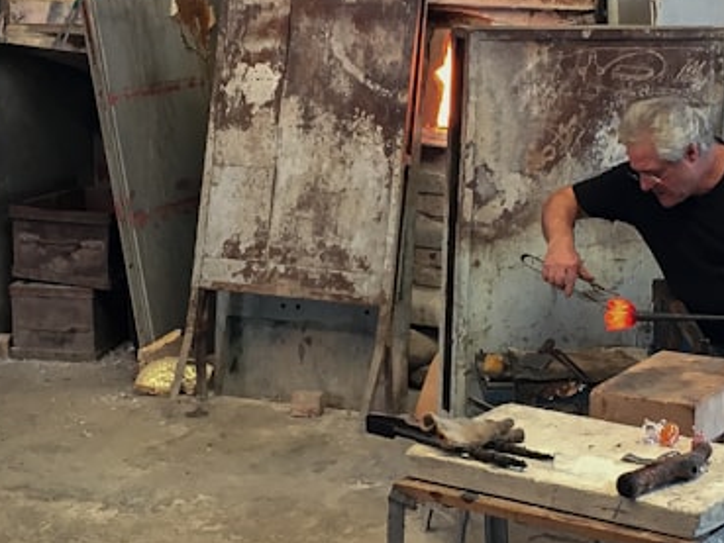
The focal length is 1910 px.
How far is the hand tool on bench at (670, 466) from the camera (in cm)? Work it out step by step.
Edges: (617, 493), (712, 448)
True size ≈ 19.4 cm
Size in the image = √((712 - 617)² + (493 - 448)²) = 105 px
Depth = focal length · true size / size in the image = 1910 · 19.4 / 105 = 352.9 cm
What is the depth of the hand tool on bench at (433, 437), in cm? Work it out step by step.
Edges: (364, 423), (551, 454)
True size ≈ 37.4 cm
Size in the image = √((551 - 364)² + (454 - 423)²) = 190 px
Depth = focal length · true size / size in the image = 1910 · 37.4 / 190 = 376.0 cm
